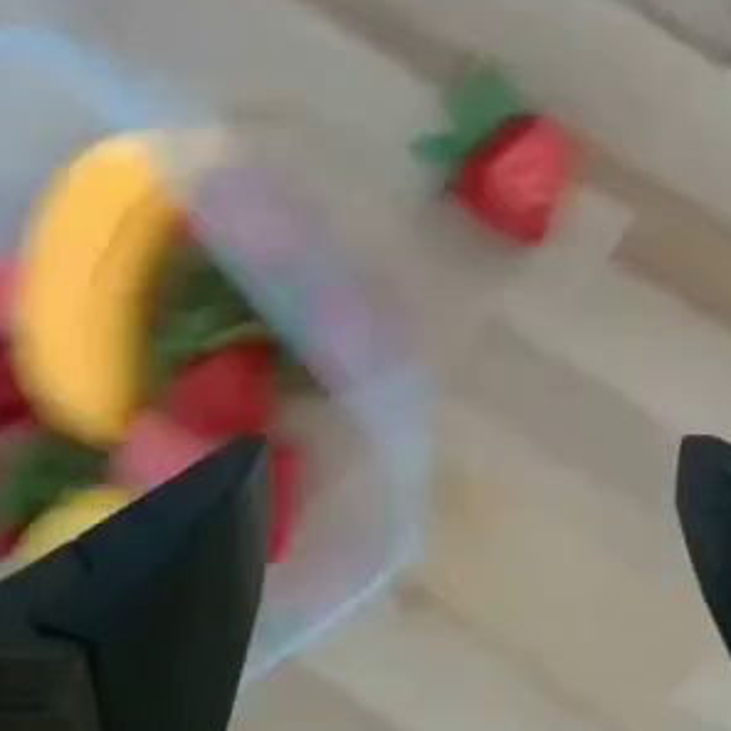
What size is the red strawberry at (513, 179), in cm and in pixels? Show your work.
Actual span ≈ 3.1 cm
Endpoints: (491, 225), (544, 119)
Apparent span = √((544 − 491)² + (225 − 119)²) = 119 px
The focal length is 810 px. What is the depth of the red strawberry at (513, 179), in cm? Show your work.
Depth = focal length × actual span / apparent span = 810 × 3.1 / 119 = 21.1 cm
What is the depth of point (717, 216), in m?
0.22
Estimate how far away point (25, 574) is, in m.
0.07
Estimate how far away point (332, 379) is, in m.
0.24
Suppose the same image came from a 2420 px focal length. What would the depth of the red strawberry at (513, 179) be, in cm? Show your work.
Depth = focal length × actual span / apparent span = 2420 × 3.1 / 119 = 63.0 cm
